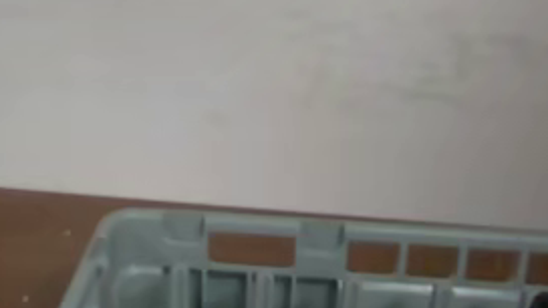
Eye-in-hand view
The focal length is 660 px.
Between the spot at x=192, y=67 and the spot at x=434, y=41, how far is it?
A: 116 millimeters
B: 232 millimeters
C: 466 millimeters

B

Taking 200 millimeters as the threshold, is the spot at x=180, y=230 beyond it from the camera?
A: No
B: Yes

B

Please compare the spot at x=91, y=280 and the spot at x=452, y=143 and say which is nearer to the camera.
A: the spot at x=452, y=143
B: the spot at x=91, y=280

B

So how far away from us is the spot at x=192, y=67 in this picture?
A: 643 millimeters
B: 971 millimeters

A

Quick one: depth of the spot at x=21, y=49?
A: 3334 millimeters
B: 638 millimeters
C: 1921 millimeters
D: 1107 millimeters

B

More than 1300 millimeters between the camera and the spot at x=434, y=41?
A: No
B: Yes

A

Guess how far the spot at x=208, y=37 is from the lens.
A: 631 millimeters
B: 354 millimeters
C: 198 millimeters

A

